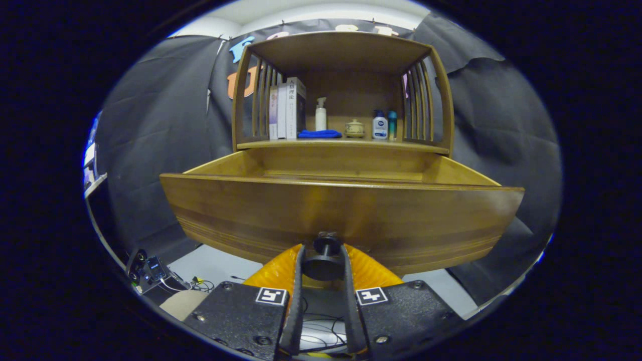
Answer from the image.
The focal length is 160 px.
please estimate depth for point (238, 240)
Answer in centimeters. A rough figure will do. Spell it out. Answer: sixteen centimetres
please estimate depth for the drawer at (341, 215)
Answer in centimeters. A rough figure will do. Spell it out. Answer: thirteen centimetres
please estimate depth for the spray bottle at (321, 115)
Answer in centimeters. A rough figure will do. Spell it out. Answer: fifty-nine centimetres
